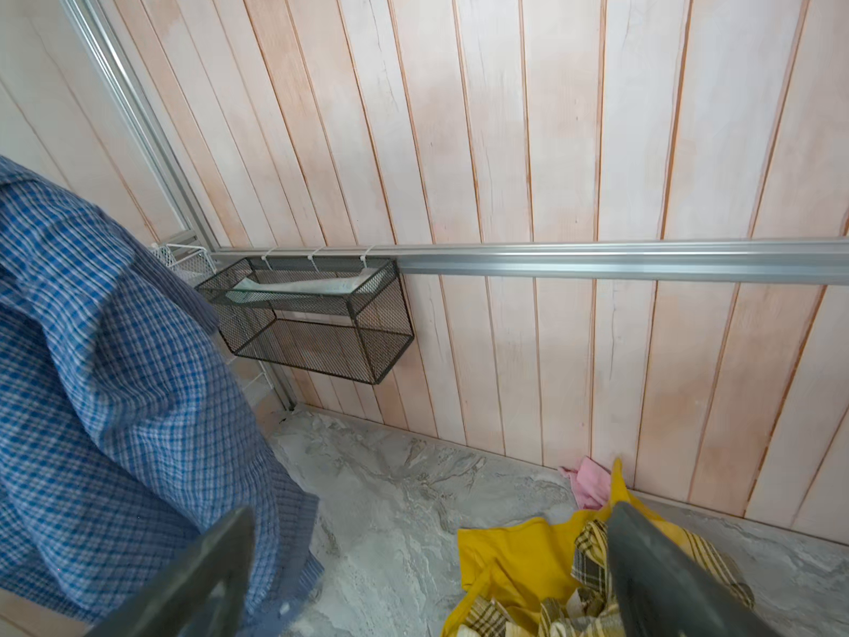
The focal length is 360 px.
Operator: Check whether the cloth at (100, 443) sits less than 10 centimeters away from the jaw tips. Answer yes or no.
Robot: no
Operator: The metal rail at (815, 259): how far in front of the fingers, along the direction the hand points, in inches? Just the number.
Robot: 9.5
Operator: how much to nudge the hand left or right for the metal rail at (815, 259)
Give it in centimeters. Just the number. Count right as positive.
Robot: +34.5
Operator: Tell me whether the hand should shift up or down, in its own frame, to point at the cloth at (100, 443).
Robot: down
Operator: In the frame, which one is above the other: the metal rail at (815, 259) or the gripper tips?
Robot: the metal rail at (815, 259)
